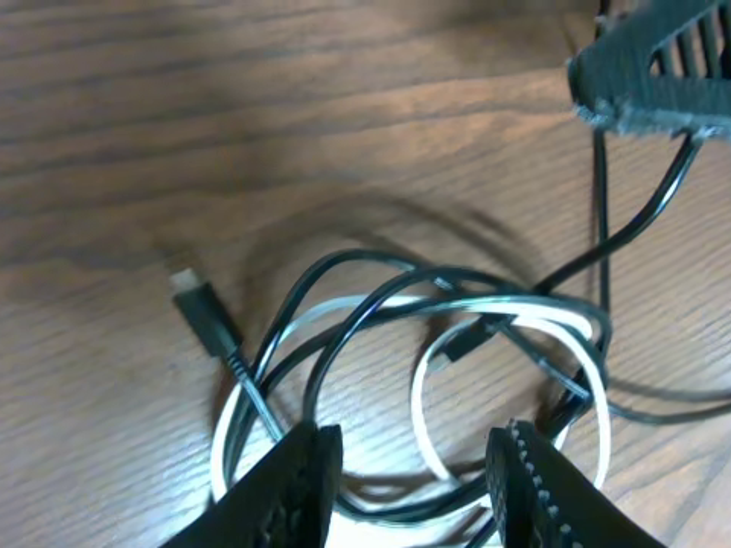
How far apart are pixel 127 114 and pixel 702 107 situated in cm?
17.3

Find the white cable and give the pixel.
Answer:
[518,309]

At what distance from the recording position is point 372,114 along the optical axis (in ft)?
0.643

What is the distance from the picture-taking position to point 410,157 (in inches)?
7.84

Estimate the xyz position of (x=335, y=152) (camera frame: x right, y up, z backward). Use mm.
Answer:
(-11, 46, -192)

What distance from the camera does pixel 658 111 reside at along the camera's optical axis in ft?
0.358

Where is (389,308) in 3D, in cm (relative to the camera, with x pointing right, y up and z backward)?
(0.9, -1.3, -18.4)

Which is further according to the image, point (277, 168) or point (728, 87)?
point (277, 168)

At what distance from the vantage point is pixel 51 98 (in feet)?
0.558

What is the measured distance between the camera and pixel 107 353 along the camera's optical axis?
17.0 centimetres

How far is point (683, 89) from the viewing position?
0.349 feet

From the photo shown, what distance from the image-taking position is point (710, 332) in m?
0.234

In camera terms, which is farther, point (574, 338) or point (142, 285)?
point (574, 338)

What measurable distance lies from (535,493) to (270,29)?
0.181m

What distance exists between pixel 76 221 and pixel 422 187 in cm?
12.2

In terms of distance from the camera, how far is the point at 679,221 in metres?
0.232

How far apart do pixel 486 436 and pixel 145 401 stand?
0.423ft
